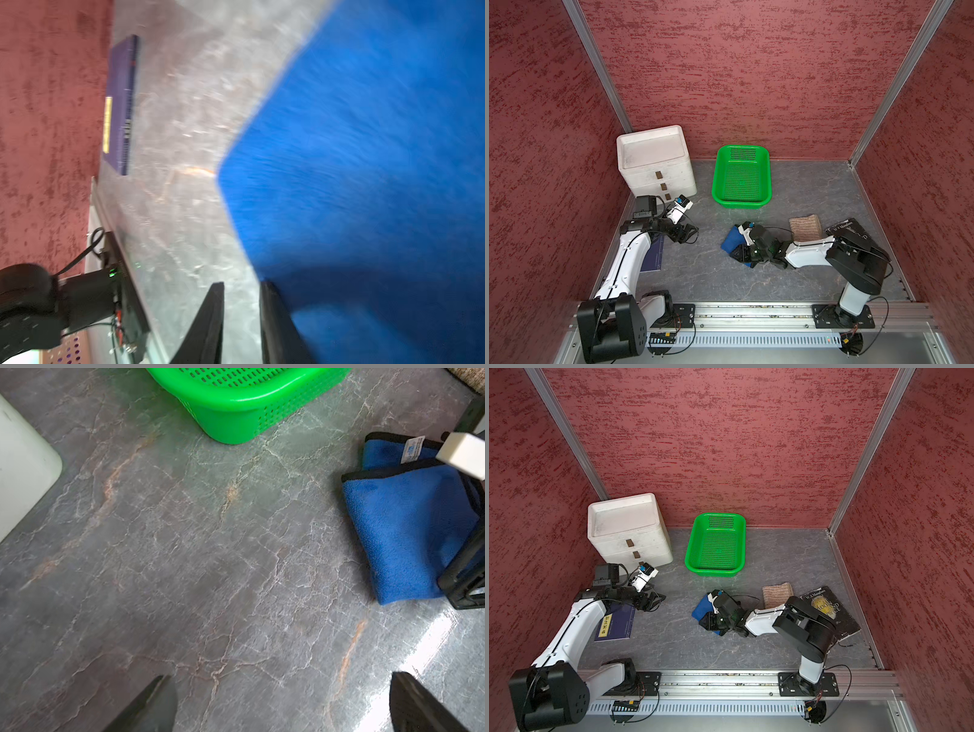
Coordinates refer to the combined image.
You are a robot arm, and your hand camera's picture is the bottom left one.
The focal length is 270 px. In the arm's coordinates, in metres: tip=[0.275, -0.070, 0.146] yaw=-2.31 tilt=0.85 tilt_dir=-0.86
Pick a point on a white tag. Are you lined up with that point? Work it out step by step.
White tag: at (412, 448)
Spot straight below the gripper: (262, 662)
Error right in the picture ≈ 0.157 m
Error up in the picture ≈ 0.197 m
Picture right, in the arm's axes = (cos(yaw), sin(yaw)) = (cos(-2.31), sin(-2.31)) = (-0.674, -0.739)
Picture up, in the arm's axes = (-sin(yaw), cos(yaw)) = (0.739, -0.674)
Move = error right × picture right + error up × picture up = 0.157 × (-0.674, -0.739) + 0.197 × (0.739, -0.674) = (0.040, -0.249) m
Goal = tip + move = (0.275, -0.070) + (0.040, -0.249) = (0.315, -0.319) m
Distance to move = √(0.040² + (-0.249)²) = 0.252 m
Lined up (within 0.02 m)? 0.252 ≥ 0.02, so no
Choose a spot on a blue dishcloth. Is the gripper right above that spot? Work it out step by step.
Blue dishcloth: at (401, 527)
Spot straight below the gripper: (262, 662)
Error right in the picture ≈ 0.133 m
Error up in the picture ≈ 0.111 m
Picture right, in the arm's axes = (cos(yaw), sin(yaw)) = (cos(-2.31), sin(-2.31)) = (-0.674, -0.739)
Picture up, in the arm's axes = (-sin(yaw), cos(yaw)) = (0.739, -0.674)
Move = error right × picture right + error up × picture up = 0.133 × (-0.674, -0.739) + 0.111 × (0.739, -0.674) = (-0.008, -0.173) m
Goal = tip + move = (0.275, -0.070) + (-0.008, -0.173) = (0.267, -0.243) m
Distance to move = √((-0.008)² + (-0.173)²) = 0.173 m
Lined up (within 0.02 m)? 0.173 ≥ 0.02, so no
